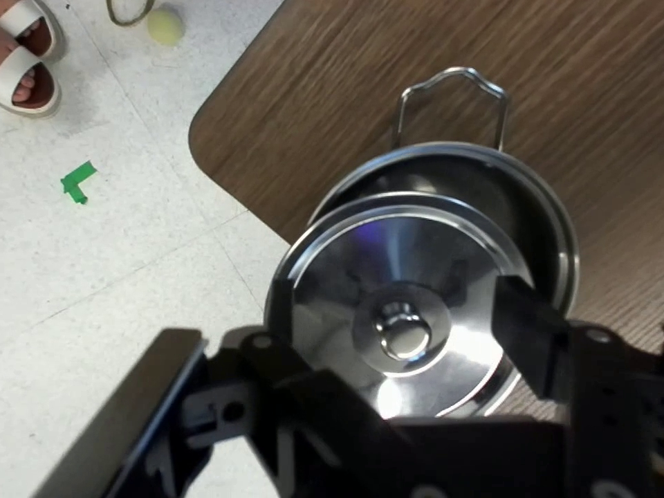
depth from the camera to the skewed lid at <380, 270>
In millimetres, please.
169
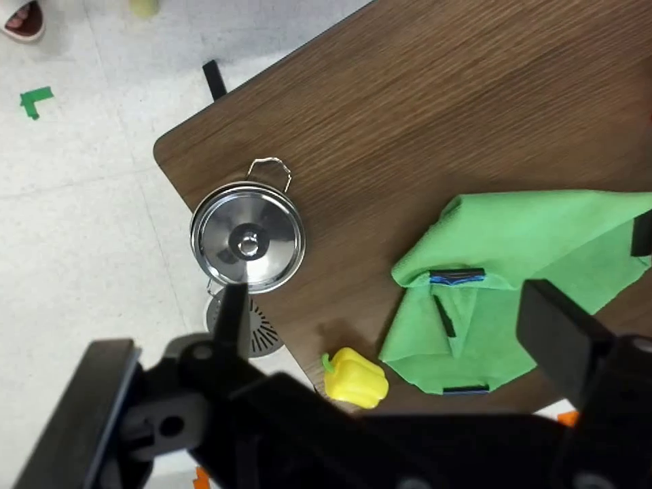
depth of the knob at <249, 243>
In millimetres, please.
405
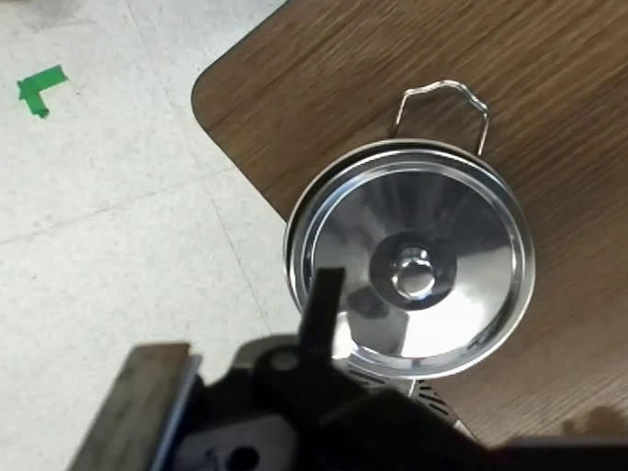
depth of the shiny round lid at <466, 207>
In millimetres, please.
234
